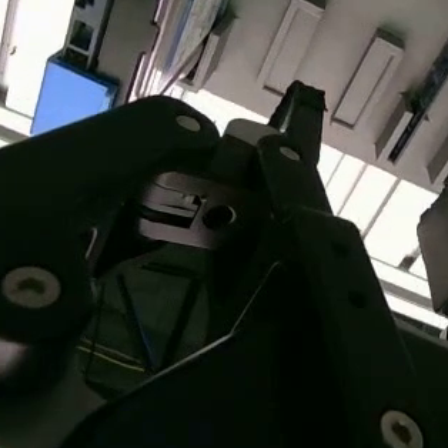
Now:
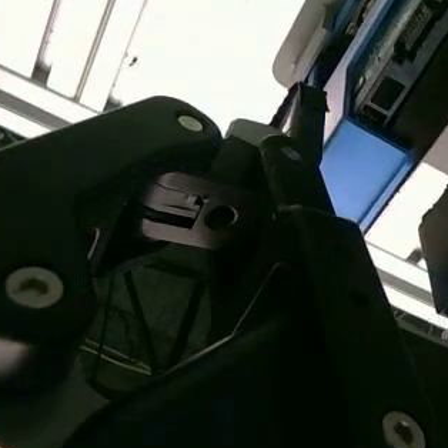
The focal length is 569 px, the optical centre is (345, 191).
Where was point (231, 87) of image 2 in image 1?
hidden
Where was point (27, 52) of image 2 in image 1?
out of view
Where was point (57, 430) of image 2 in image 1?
on the gripper
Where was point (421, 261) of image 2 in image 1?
hidden
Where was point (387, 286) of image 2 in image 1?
hidden
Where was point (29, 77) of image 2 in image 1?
out of view
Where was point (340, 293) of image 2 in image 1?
on the gripper
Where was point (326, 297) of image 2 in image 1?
on the gripper
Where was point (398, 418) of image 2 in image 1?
on the gripper
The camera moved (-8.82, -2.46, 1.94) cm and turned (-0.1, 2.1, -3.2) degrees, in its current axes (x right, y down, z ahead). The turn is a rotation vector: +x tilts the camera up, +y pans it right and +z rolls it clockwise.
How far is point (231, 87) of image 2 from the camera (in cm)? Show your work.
In image 1: hidden, so can't triangulate
Estimated depth ≈ 30.3 cm
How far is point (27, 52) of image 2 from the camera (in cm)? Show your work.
In image 1: out of view, so can't triangulate
Estimated depth ≈ 29.3 cm
